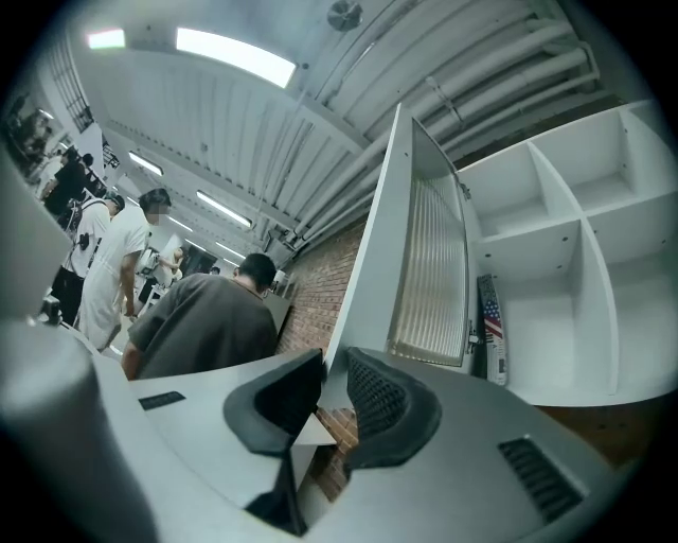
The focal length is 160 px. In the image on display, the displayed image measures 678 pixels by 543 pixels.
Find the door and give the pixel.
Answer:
(424,265)

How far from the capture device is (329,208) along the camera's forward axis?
178.2cm

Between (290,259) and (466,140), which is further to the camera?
(290,259)

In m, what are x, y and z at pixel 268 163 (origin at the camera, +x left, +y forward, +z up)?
(0.927, 1.831, 1.400)

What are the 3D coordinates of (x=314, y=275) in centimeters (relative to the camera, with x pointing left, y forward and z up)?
(30.9, 206.0, -8.5)

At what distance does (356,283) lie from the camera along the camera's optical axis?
11.8cm

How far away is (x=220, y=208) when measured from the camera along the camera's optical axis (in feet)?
8.016

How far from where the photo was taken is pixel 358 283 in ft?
0.390

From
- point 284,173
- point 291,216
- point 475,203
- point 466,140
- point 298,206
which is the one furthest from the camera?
point 291,216

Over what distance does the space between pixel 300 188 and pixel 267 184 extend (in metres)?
0.581

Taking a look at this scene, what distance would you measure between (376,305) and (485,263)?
408 mm

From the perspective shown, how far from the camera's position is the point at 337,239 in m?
1.972

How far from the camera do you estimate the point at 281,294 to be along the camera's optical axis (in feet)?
8.552

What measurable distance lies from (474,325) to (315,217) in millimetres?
2012

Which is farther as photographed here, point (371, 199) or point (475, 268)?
point (371, 199)

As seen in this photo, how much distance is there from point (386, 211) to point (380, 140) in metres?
1.162

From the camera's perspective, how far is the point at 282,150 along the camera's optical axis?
1594 millimetres

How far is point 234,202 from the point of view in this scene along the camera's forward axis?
8.752 feet
